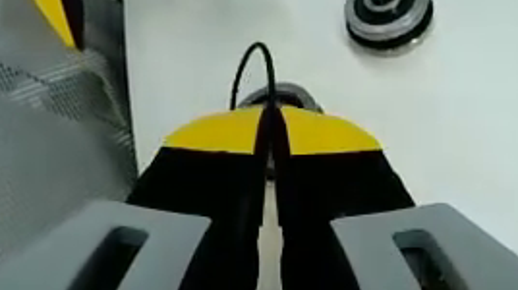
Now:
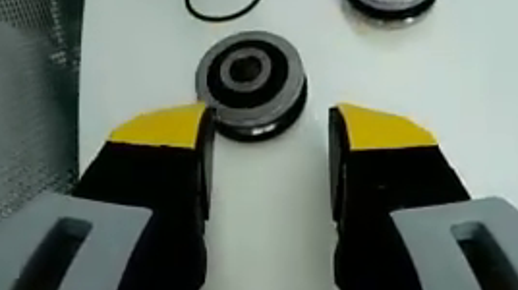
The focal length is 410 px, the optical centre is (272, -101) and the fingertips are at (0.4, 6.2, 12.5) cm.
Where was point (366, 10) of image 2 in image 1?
[367, 43]
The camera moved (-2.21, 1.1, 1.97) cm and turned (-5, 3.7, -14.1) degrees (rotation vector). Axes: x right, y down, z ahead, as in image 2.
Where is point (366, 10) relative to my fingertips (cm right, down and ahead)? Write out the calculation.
Match in image 1: (367, 43)
Lens distortion: large, but it has little effect on this depth
With the camera's turn undone = (367, 43) rotated by (5, -3.7, 14.1) degrees = (305, 18)
Disparity in x = 305 − 366 = -61 px
Pixels from centre = 305 − 272 = 33 px
Depth = (focal length × move right − pixels from centre × move ahead) ÷ disparity = (410 × (-2.21) − 33 × 1.97) ÷ (-61) = (-906.1 − 65.01) ÷ (-61) = -971.11 ÷ (-61) = 15.9 cm
Right of the camera ≈ 3.8 cm
Down from the camera ≈ 4.5 cm
From the fingertips = (right, down, depth) − fingertips = (3.8, 4.5, 15.9) − (0.4, 6.2, 12.5) = (3.4, -1.7, 3.4) cm
Is that point where the fingertips would close? no
